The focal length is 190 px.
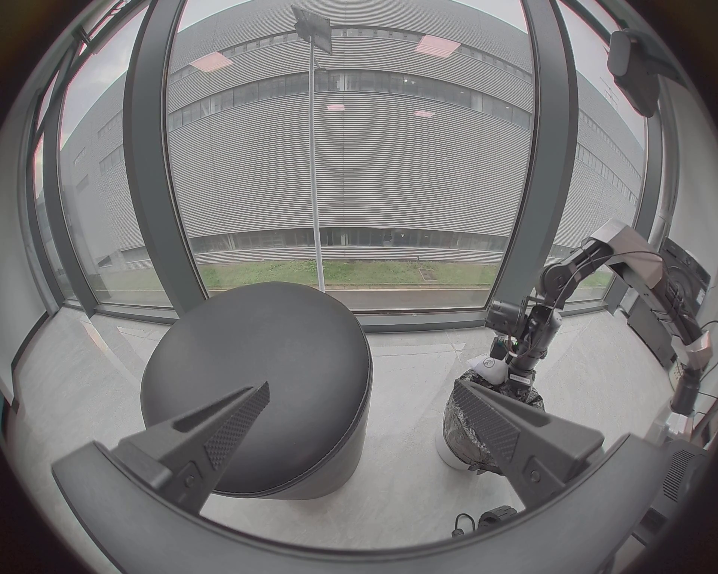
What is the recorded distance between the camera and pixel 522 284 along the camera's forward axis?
0.637 meters

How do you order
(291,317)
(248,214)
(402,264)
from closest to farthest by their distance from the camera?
1. (291,317)
2. (248,214)
3. (402,264)

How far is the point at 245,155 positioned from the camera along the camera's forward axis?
0.493 metres

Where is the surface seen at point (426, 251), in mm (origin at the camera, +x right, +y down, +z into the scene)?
(255, -144, 721)

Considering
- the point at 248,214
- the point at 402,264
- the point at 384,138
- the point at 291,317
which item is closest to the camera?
the point at 291,317

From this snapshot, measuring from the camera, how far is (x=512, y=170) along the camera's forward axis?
532 mm

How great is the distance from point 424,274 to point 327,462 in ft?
2.427

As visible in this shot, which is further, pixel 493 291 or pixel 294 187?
pixel 493 291

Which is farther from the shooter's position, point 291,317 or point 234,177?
point 234,177

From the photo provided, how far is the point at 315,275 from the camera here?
76.5 cm

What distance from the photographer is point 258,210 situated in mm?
601

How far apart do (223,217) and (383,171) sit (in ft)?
1.927

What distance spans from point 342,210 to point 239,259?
1.479 ft

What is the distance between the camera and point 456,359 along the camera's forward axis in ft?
2.309

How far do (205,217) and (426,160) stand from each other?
0.811 meters

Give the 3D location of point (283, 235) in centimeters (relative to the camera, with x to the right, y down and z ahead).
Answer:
(-27.6, -19.0, 65.9)

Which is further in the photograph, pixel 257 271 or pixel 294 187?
pixel 257 271

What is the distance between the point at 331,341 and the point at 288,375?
0.061 m

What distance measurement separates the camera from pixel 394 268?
0.756 m

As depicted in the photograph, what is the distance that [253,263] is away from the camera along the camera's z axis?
0.710 m

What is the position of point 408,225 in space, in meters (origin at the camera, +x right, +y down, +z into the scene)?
(0.170, -0.225, 0.660)

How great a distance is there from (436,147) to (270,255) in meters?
0.696

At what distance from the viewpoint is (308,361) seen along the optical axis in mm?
193
